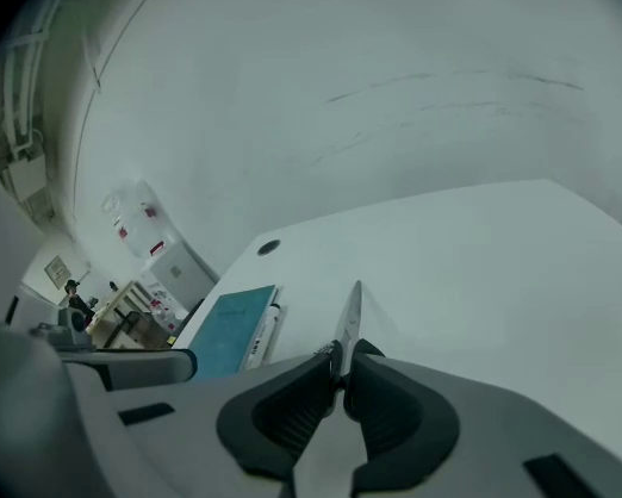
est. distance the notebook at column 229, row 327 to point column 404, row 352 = 248 millimeters
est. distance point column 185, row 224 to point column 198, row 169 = 392 millimeters
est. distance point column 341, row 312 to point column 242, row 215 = 765 millimeters
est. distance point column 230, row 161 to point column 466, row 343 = 889 millimeters
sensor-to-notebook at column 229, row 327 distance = 259 millimeters
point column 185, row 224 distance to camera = 1008 millimeters
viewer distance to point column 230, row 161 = 709 millimeters
